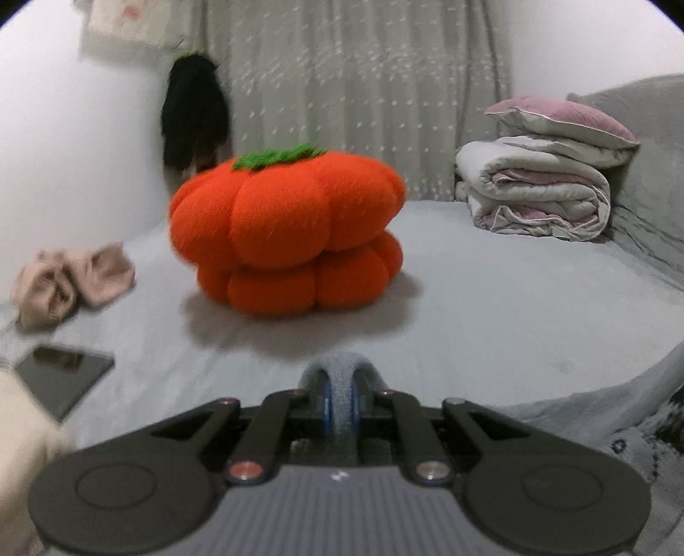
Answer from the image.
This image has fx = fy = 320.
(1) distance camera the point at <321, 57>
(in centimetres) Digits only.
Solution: 174.8
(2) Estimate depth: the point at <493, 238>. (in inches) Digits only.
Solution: 31.7
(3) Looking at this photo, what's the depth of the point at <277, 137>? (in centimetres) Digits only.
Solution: 203.4
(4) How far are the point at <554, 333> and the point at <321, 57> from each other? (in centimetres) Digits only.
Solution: 227.8
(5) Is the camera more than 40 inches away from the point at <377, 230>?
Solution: No
